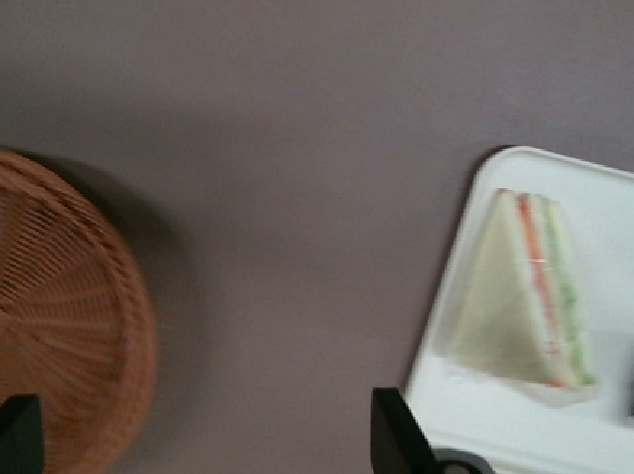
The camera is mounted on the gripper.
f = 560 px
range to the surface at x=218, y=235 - 17.8 inches
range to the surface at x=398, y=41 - 16.4 inches
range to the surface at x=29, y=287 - 17.4 inches
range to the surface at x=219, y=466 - 19.7 inches
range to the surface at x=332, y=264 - 18.0 inches
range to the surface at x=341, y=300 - 18.3 inches
